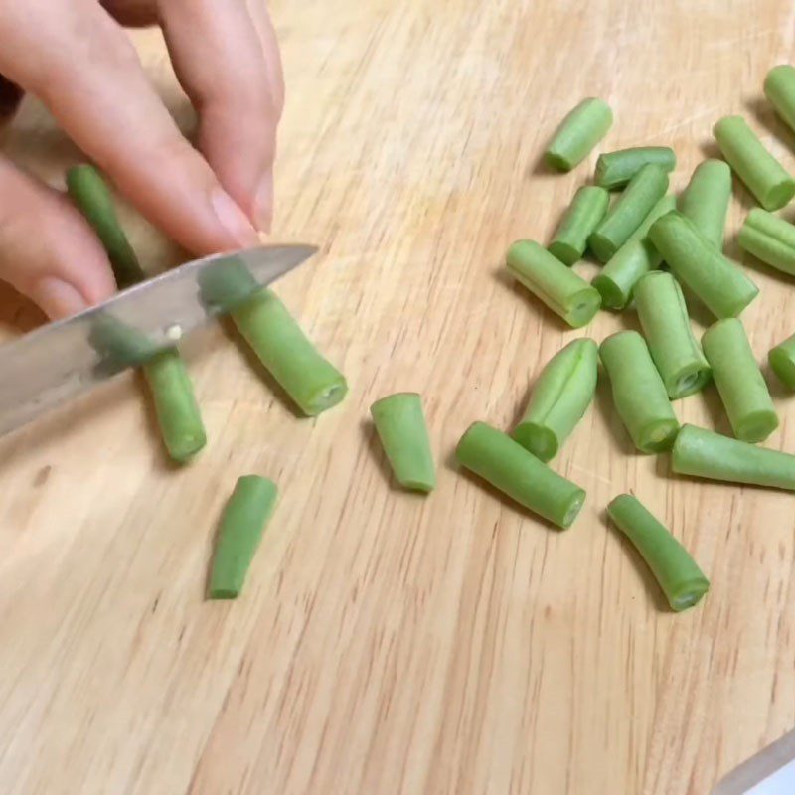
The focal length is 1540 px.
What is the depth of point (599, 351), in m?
0.324
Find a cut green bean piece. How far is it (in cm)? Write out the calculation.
Position in the image: (519, 474)
Endpoints: (462, 436), (577, 513)
Apparent size = sqrt((577 - 462)**2 + (513 - 436)**2) = 138 px
Actual size ~ 2.7 cm
Depth = focal length * actual size / apparent size = 1540 * 2.7 / 138 = 30.1 cm
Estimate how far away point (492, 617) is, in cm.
29.3
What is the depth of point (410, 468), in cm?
30.6
